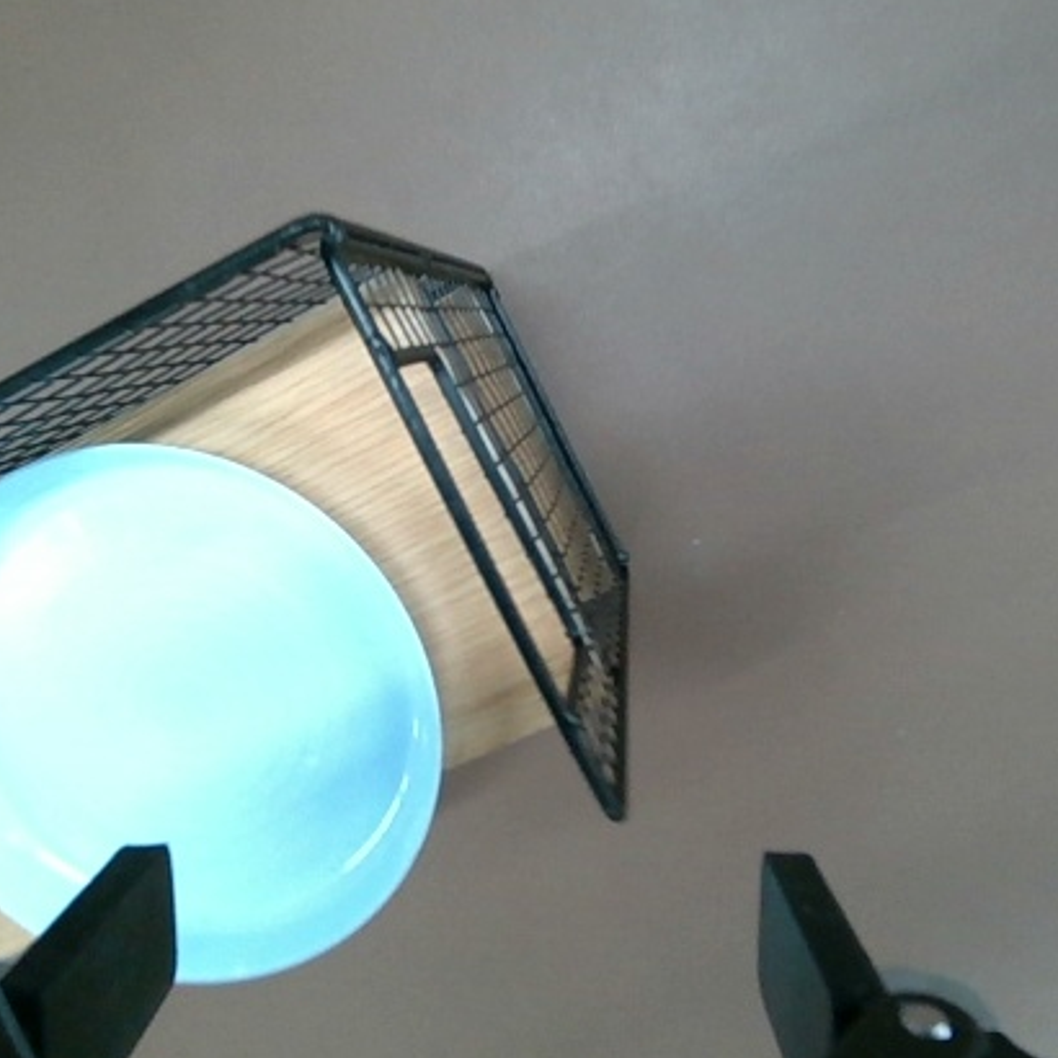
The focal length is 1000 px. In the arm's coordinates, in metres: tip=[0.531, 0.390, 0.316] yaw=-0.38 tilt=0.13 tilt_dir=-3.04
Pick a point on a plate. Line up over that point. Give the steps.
Plate: pixel (150, 651)
Where the gripper would land: (536, 692)
Offset right in the picture: about -0.140 m
Offset up in the picture: about -0.015 m (measured parallel to the ground, though from here the point appears above the landing spot)
Picture right, in the arm's axes = (cos(yaw), sin(yaw)) = (cos(-0.38), sin(-0.38)) = (0.929, -0.371)
Picture up, in the arm's axes = (-sin(yaw), cos(yaw)) = (0.371, 0.929)
Move = offset right * picture right + offset up * picture up = -0.140 * (0.929, -0.371) + (-0.015) * (0.371, 0.929) = (-0.136, 0.038) m
New position = tip + move = (0.531, 0.390) + (-0.136, 0.038) = (0.395, 0.428) m
Distance to move = sqrt((-0.136)^2 + 0.038^2) = 0.141 m
Lined up to begin with (within 0.02 m)? 0.141 >= 0.02, so no
